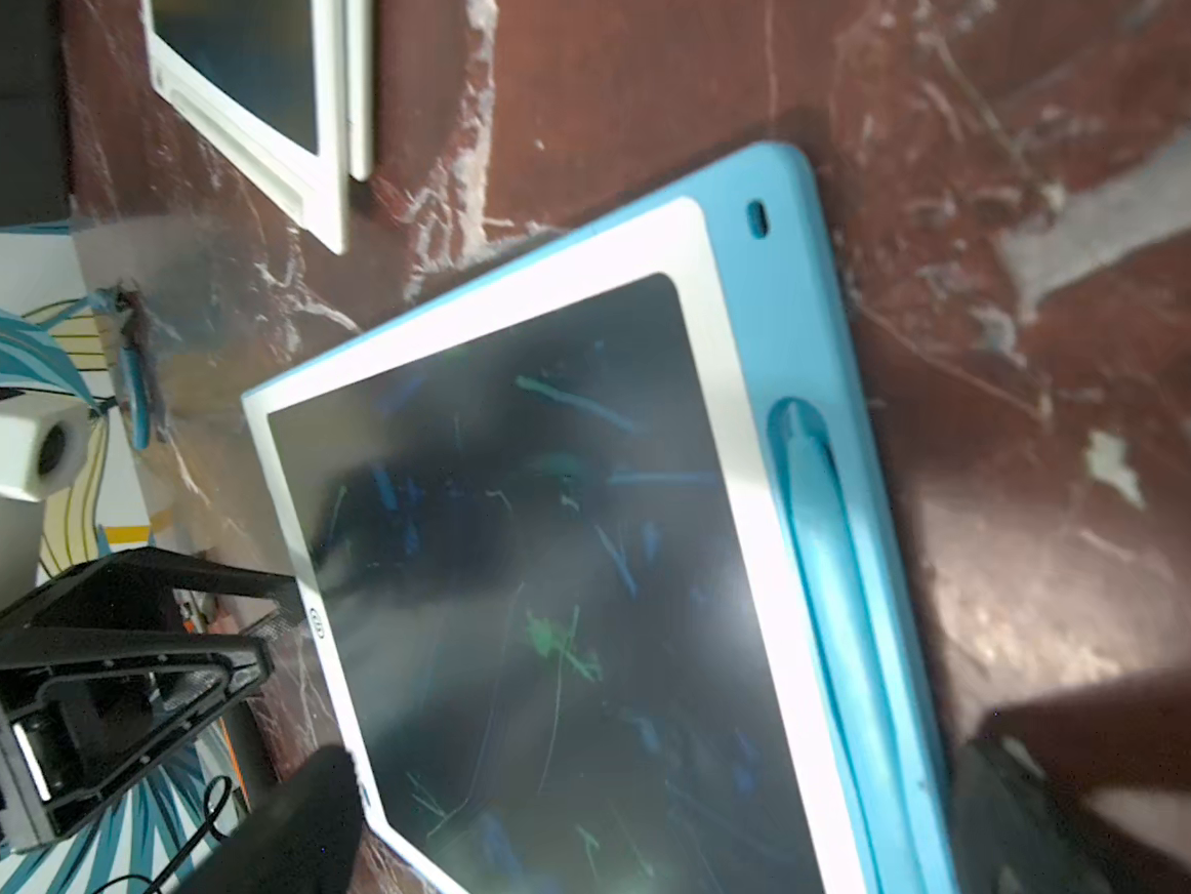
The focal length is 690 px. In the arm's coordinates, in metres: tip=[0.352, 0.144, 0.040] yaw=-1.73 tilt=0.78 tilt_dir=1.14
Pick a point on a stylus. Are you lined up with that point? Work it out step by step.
Stylus: pixel (832, 578)
Spot straight below the gripper: (769, 678)
Error right in the picture ≈ 0.011 m
Error up in the picture ≈ 0.022 m
Picture right, in the arm's axes = (cos(yaw), sin(yaw)) = (cos(-1.73), sin(-1.73)) = (-0.159, -0.987)
Picture up, in the arm's axes = (-sin(yaw), cos(yaw)) = (0.987, -0.159)
Move = error right × picture right + error up × picture up = 0.011 × (-0.159, -0.987) + 0.022 × (0.987, -0.159) = (0.020, -0.014) m
Goal = tip + move = (0.352, 0.144) + (0.020, -0.014) = (0.372, 0.130) m
Length of the move = √(0.020² + (-0.014)²) = 0.024 m
Lined up (within 0.02 m)? 0.024 ≥ 0.02, so no
